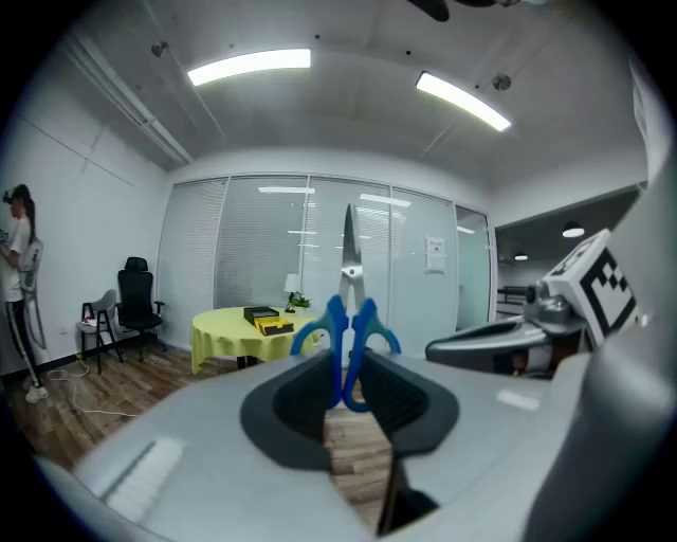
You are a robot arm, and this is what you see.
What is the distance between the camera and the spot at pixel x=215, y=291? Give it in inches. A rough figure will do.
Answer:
Close to 65 inches.
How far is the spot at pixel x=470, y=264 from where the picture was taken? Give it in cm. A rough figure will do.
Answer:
Depth: 219 centimetres.
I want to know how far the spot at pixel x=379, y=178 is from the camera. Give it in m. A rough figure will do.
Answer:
Looks like 2.00 metres.
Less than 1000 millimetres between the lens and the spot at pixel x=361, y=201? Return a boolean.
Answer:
False
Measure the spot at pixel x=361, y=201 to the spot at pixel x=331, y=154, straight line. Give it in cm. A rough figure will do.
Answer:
Just about 83 centimetres.
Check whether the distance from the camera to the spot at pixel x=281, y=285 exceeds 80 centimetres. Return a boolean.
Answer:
True
